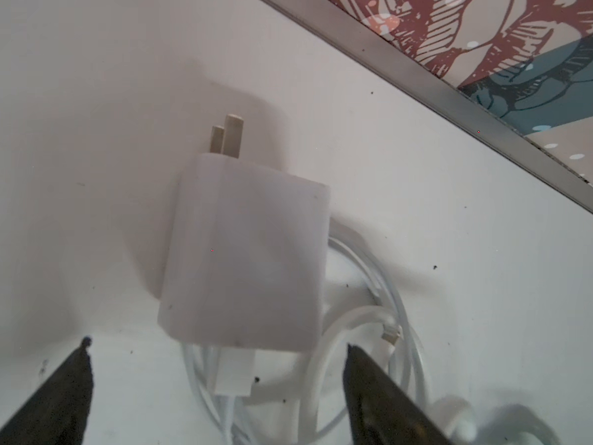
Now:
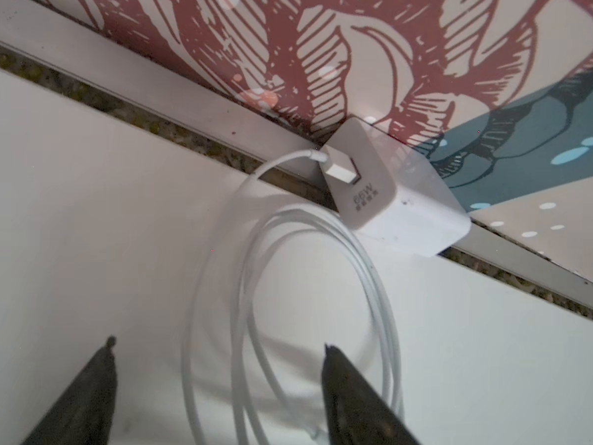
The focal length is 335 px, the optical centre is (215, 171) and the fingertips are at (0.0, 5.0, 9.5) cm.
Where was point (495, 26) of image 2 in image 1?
out of view
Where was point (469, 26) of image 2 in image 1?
out of view
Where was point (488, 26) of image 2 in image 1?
out of view
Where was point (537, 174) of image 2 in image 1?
out of view
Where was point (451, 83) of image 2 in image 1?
[557, 12]
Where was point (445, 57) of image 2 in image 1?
out of view
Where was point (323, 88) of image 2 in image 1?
[443, 14]
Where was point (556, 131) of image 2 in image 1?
out of view
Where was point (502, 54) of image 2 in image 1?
out of view
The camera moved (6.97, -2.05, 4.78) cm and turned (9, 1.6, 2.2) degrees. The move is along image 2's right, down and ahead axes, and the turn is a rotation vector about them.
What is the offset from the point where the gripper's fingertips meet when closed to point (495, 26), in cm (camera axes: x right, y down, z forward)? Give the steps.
In image 1: out of view, so can't triangulate
Depth ≈ 11.3 cm
Right of the camera ≈ 9.5 cm
Down from the camera ≈ -4.6 cm
Offset = (right, down, depth) - fingertips = (9.5, -4.6, 11.3) - (0.0, 5.0, 9.5) = (9.5, -9.6, 1.8) cm
If I closed now, would that point be between the fingertips? no
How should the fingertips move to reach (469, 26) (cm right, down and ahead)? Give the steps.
In image 1: out of view, so can't triangulate
Depth ≈ 11.5 cm
Right of the camera ≈ 8.7 cm
Down from the camera ≈ -4.7 cm
Offset = (right, down, depth) - fingertips = (8.7, -4.7, 11.5) - (0.0, 5.0, 9.5) = (8.7, -9.7, 2.0) cm
If I closed now, would that point be between the fingertips? no
